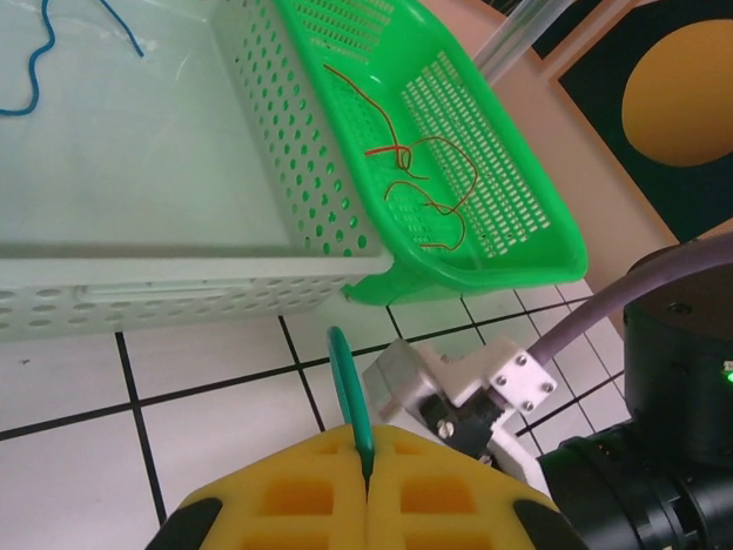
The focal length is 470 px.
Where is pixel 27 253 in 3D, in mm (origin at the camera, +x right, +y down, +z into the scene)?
(-173, -11, 232)

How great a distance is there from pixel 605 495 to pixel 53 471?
22.8 cm

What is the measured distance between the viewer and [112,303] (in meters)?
0.208

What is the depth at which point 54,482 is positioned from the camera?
193mm

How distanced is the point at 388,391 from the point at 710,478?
0.126m

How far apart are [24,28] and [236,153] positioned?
155mm

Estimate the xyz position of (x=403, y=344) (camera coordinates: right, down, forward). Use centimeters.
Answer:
(1.5, 2.8, 18.5)

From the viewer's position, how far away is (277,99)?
1.151ft

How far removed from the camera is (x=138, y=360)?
0.786ft

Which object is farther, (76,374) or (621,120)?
(621,120)

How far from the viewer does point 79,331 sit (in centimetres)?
22.4

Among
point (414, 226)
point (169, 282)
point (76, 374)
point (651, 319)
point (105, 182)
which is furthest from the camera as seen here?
point (414, 226)

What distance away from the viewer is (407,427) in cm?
15.9

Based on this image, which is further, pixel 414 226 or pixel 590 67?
pixel 590 67

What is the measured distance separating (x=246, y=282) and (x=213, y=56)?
289 millimetres

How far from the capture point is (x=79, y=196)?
26.6 centimetres

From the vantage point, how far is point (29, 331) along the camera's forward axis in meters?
0.206
